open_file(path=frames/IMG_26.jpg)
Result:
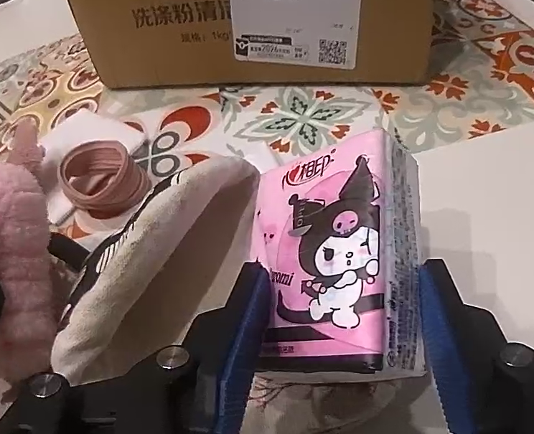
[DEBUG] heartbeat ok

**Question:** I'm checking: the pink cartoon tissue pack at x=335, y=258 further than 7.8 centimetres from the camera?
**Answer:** yes

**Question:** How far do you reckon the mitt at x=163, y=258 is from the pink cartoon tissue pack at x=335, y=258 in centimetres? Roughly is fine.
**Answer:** 5 centimetres

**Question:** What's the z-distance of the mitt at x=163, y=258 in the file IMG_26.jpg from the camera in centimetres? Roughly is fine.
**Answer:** 13 centimetres

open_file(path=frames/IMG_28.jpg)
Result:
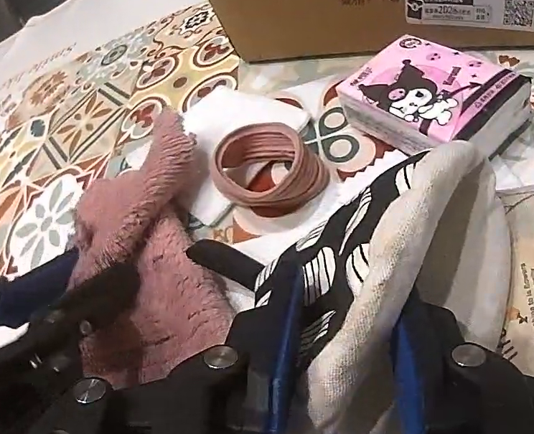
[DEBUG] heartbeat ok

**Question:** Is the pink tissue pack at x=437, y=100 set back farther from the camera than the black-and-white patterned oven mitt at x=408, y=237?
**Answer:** yes

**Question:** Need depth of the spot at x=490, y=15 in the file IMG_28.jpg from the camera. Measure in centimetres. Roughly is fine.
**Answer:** 18 centimetres

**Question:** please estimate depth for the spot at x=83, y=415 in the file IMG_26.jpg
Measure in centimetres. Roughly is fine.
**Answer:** 8 centimetres

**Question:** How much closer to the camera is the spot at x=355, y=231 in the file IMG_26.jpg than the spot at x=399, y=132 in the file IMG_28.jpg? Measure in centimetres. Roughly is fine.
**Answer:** 6 centimetres

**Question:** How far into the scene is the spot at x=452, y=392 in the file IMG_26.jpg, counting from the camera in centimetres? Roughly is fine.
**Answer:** 8 centimetres

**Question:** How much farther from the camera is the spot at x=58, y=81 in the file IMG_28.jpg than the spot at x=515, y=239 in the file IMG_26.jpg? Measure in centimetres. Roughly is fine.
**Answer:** 23 centimetres

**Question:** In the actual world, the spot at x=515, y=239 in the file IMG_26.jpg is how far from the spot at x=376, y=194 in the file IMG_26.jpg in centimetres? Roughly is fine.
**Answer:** 10 centimetres

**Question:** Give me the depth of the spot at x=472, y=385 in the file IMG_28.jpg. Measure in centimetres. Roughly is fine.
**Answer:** 7 centimetres

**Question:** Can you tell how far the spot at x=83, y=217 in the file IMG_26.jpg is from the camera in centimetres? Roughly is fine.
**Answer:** 22 centimetres

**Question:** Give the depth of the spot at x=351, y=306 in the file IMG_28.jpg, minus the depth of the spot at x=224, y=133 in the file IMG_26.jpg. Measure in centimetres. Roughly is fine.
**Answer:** -16 centimetres

